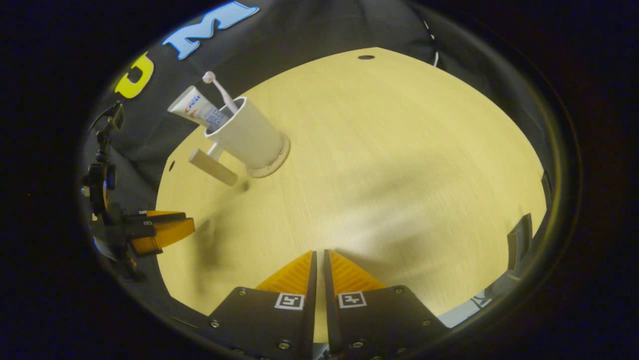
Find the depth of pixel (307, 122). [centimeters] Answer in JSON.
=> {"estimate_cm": 28.7}
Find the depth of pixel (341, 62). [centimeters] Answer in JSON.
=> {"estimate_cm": 37.5}
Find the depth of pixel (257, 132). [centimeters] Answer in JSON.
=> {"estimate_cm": 19.7}
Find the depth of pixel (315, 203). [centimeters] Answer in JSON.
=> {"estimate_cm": 20.9}
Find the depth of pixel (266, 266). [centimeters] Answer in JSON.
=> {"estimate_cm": 18.9}
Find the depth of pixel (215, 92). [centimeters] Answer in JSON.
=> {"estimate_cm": 42.7}
